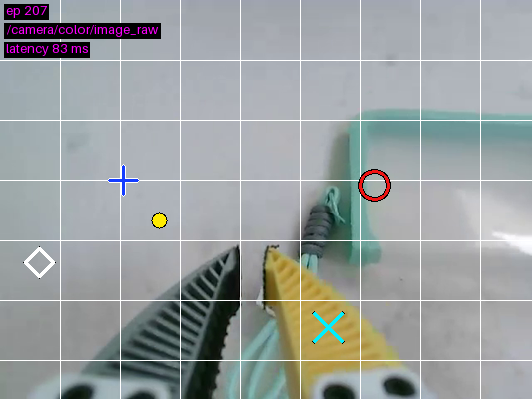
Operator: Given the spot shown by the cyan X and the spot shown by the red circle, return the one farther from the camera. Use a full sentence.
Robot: Comparing how far the spot shown by the cyan X and the spot shown by the red circle are from the camera, the farther is the spot shown by the red circle.
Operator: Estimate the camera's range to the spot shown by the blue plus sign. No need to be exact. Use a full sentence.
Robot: The distance from the camera to the spot shown by the blue plus sign is 26 cm.
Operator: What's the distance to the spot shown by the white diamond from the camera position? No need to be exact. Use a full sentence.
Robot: The spot shown by the white diamond appears at a camera distance of 23 cm.
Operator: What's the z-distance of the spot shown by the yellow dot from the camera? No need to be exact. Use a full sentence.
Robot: From the viewpoint of this photo, the spot shown by the yellow dot is 25 cm away.
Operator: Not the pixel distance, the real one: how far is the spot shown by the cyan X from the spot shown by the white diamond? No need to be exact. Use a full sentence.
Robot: The Euclidean distance from the spot shown by the cyan X to the spot shown by the white diamond measures 21 cm.
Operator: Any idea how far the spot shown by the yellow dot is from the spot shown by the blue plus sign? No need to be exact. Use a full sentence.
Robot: Between the spot shown by the yellow dot and the spot shown by the blue plus sign, the distance is 4 cm.
